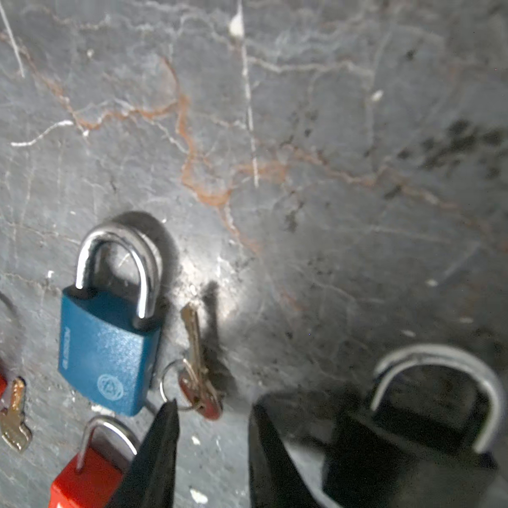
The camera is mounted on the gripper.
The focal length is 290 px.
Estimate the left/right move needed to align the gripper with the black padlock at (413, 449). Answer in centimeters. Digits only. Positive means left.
-4.7

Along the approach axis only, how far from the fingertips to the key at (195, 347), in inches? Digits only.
0.4

